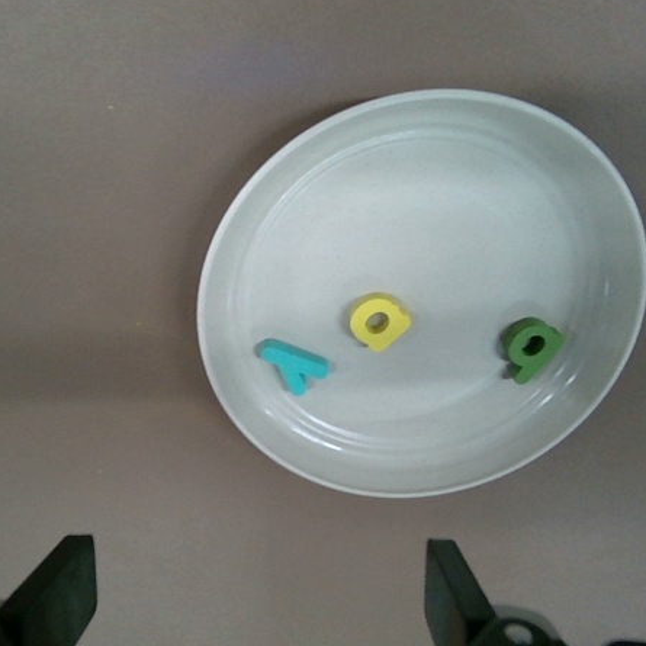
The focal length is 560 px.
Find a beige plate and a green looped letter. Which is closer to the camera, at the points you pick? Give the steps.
Beige plate: pixel (270, 228), depth ≈ 24.3 cm
Green looped letter: pixel (532, 347), depth ≈ 27.8 cm
Comparison: 24.3 < 27.8
Answer: beige plate
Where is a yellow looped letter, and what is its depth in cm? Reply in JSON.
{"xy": [381, 320], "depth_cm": 27.1}
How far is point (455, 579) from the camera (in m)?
0.124
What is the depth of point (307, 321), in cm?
27.2
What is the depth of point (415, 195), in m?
0.243
